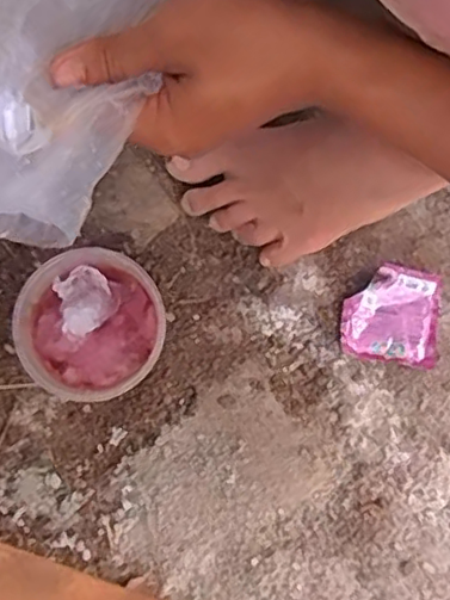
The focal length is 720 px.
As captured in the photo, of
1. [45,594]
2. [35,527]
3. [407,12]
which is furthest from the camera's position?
[35,527]

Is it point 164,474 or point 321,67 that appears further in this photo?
point 164,474

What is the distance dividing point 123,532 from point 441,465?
0.770ft

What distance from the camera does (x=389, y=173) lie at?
0.50m

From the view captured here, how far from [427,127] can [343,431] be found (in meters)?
0.30

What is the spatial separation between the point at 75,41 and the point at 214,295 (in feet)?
0.89

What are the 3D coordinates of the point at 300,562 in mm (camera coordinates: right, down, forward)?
(52, 183, 536)

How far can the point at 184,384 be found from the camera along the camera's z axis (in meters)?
0.55

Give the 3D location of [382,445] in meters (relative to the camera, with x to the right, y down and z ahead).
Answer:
(0.115, 0.105, 0.552)

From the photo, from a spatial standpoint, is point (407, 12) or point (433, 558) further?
point (433, 558)

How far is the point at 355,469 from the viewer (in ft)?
1.79

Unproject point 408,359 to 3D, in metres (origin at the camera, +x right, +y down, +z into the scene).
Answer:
(0.139, 0.044, 0.564)

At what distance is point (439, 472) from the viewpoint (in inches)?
21.66

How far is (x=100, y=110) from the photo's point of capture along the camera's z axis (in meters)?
0.31

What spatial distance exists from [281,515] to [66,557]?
0.510 feet

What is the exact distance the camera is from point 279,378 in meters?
0.55

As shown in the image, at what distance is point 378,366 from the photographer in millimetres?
564

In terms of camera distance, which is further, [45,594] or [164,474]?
[164,474]

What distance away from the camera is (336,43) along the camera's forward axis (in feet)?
0.95

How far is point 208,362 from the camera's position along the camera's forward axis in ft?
1.80

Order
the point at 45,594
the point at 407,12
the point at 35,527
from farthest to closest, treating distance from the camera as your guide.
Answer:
the point at 35,527
the point at 45,594
the point at 407,12

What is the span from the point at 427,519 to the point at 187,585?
17.8 cm

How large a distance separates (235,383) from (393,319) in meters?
0.13
